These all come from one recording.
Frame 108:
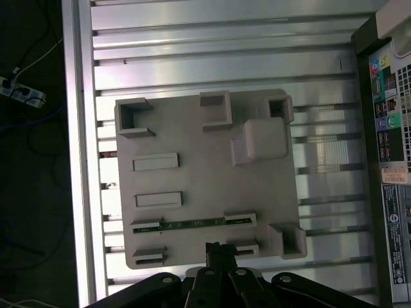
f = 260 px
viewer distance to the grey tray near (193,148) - 31.4 cm.
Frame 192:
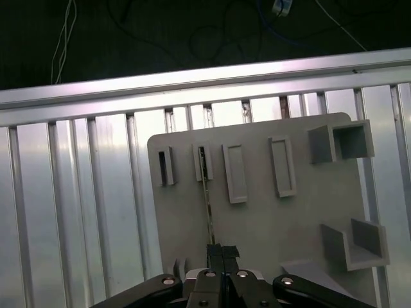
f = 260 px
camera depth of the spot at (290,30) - 111.1 cm.
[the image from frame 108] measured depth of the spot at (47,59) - 115.6 cm.
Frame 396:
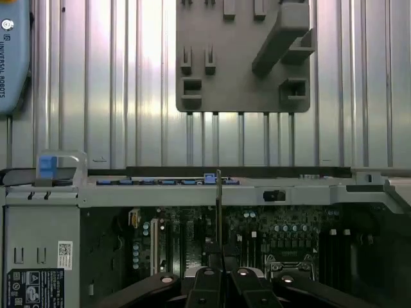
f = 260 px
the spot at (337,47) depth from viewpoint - 40.3 cm.
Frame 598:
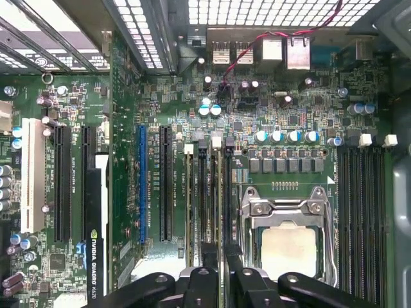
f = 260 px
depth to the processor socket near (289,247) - 19.8 cm.
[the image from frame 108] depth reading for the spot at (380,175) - 30.6 cm.
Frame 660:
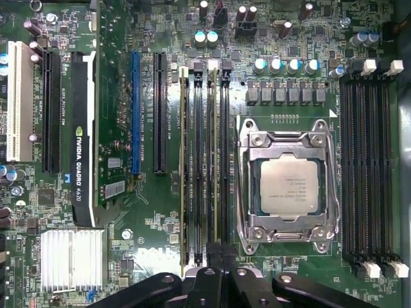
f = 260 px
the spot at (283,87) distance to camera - 19.7 cm.
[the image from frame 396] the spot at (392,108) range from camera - 40.1 cm.
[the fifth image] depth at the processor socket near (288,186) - 18.8 cm.
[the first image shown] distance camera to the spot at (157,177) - 31.2 cm.
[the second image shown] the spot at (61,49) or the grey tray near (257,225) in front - The grey tray near (257,225).
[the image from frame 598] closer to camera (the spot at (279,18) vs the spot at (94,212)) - The spot at (94,212).
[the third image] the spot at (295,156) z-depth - 39.6 cm.
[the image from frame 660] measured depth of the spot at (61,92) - 19.3 cm.
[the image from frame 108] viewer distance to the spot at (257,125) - 17.8 cm.
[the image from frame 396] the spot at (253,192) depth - 22.4 cm.
